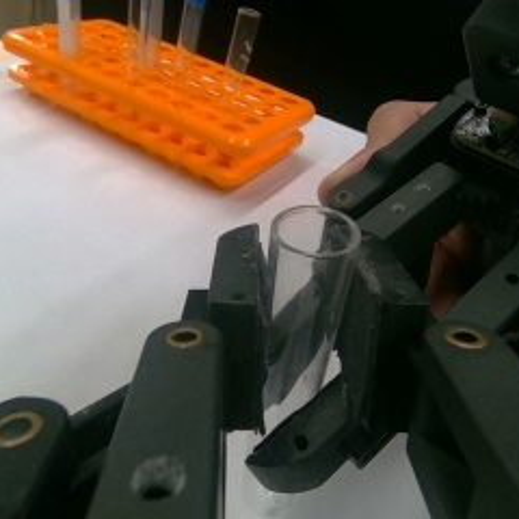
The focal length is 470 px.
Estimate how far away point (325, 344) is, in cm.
9.5
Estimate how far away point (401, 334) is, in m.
0.079
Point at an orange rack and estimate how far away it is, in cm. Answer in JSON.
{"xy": [215, 122], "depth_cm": 32.9}
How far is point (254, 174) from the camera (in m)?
0.353
